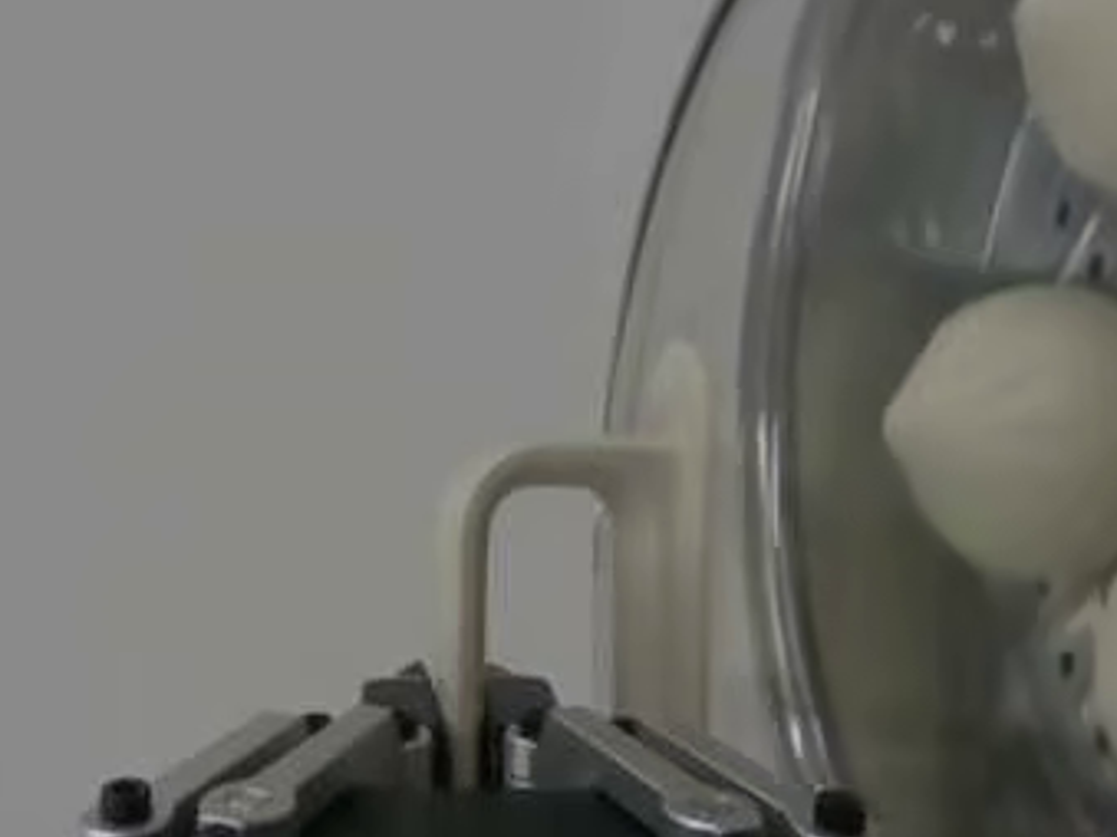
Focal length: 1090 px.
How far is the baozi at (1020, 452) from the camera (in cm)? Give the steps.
True size ≈ 7.1 cm
Edges: (995, 575), (1056, 285)
Size in the image = √((1056 − 995)² + (575 − 285)²) = 296 px
Distance from the camera = focal length × true size ÷ size in the image = 1090 × 7.1 ÷ 296 = 26.1 cm
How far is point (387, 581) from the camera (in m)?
0.530
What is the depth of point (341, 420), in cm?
53.4
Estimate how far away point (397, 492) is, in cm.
53.3
